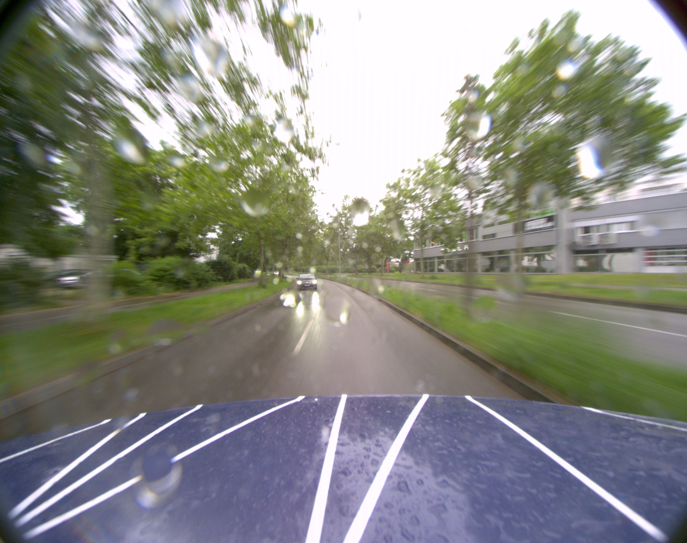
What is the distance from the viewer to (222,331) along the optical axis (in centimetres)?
733

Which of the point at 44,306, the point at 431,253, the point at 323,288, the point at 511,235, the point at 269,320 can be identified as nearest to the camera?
the point at 269,320

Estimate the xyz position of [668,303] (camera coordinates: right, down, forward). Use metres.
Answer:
(10.44, 0.95, 7.77)

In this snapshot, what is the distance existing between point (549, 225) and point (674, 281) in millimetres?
12857

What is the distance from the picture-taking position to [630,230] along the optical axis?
27078 mm

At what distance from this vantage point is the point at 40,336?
5801 millimetres

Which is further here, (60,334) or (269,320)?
(269,320)

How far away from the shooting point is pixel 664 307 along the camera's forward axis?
7.66 m

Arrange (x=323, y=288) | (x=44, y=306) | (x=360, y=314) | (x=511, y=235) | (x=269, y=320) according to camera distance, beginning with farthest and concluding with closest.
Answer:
(x=511, y=235)
(x=323, y=288)
(x=44, y=306)
(x=360, y=314)
(x=269, y=320)

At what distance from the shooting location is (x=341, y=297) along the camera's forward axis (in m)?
15.3

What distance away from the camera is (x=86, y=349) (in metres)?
5.18

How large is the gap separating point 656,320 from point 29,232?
79.7 feet

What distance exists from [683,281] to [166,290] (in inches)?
1254

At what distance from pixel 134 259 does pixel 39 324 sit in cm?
1709

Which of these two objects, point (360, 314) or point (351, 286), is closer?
point (360, 314)

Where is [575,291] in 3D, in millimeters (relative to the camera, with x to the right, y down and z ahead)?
(10851, 826, 11339)

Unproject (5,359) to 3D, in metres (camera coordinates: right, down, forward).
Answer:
(-6.41, 1.60, 4.56)

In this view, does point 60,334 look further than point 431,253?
No

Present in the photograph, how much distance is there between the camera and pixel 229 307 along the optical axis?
10662 mm

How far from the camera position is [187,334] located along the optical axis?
649 centimetres

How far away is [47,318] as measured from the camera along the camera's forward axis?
906 centimetres

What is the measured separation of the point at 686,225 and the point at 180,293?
48099 mm

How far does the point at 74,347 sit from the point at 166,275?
49.0 ft
